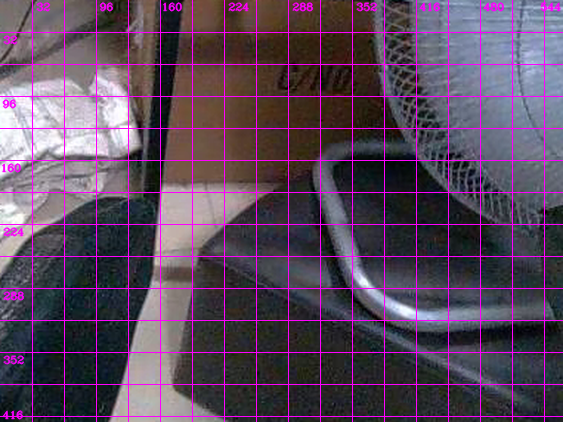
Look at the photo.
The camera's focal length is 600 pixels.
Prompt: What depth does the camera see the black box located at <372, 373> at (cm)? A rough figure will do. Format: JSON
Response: {"result_cm": 57}

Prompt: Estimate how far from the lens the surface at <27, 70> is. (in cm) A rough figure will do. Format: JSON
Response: {"result_cm": 111}

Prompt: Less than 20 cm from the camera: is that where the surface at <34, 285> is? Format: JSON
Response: {"result": true}

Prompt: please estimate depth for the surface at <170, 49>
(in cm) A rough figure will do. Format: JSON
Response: {"result_cm": 61}

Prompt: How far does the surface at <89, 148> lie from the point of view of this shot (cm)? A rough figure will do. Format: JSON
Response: {"result_cm": 89}

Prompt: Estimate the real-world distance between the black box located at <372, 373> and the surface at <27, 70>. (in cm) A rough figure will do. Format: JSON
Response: {"result_cm": 87}

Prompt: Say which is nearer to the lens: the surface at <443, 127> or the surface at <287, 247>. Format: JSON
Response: {"result": "surface at <443, 127>"}

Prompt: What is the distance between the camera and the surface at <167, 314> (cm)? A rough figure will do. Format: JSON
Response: {"result_cm": 86}

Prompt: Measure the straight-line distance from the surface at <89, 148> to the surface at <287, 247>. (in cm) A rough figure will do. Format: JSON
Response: {"result_cm": 44}

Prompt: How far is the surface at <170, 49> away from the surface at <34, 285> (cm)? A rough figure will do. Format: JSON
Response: {"result_cm": 57}

